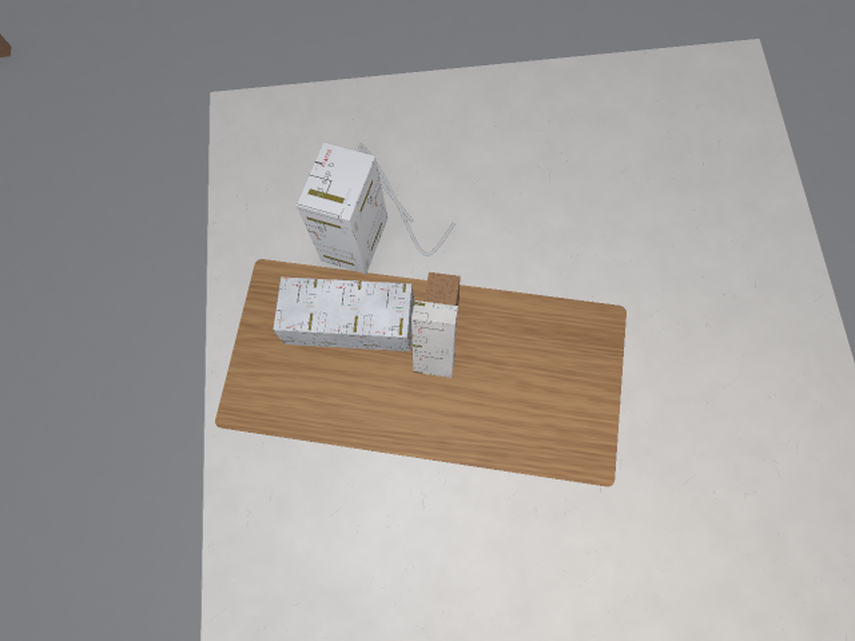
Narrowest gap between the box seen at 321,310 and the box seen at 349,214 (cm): 4
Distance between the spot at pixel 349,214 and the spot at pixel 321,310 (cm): 18
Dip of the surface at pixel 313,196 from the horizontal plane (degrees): 0
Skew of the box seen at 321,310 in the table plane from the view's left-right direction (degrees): 4
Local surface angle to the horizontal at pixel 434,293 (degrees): 0
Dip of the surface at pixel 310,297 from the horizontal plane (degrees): 0
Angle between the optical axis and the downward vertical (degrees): 19
